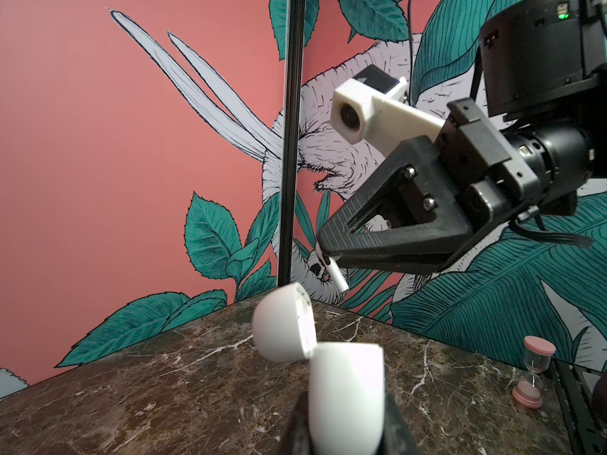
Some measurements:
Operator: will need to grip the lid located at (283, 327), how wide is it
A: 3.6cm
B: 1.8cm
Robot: B: 1.8cm
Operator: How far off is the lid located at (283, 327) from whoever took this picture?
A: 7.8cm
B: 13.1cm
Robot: A: 7.8cm
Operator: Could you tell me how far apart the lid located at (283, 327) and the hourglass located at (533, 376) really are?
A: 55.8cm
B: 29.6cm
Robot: A: 55.8cm
